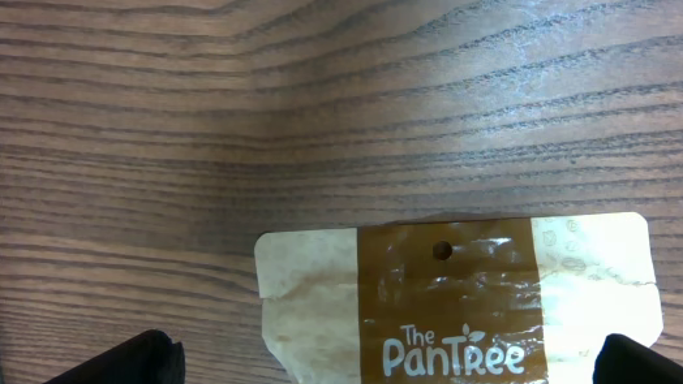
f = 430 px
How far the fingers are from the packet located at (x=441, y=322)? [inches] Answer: 2.8 in
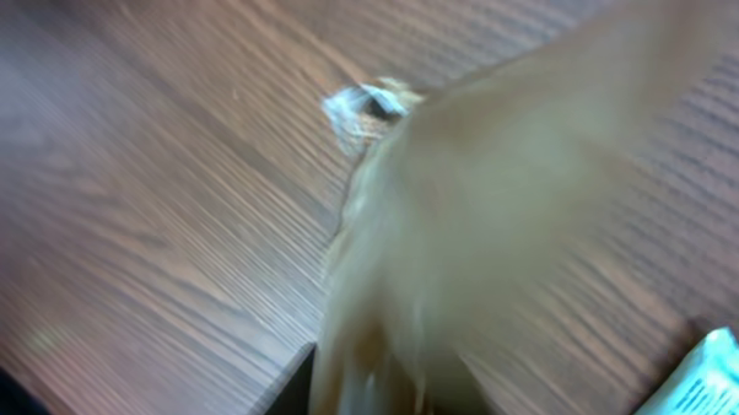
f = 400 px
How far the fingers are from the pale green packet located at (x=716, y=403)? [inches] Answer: 6.2 in
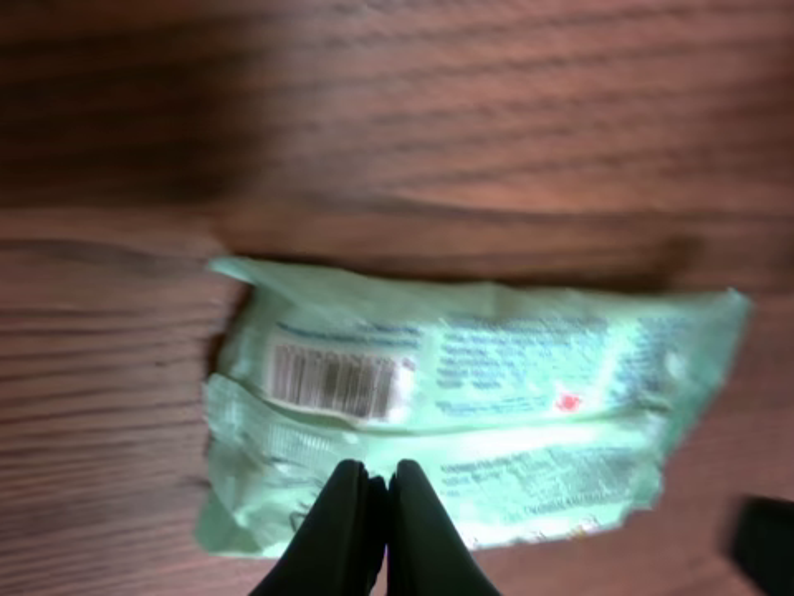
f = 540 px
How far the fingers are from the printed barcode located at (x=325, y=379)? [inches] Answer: 0.9 in
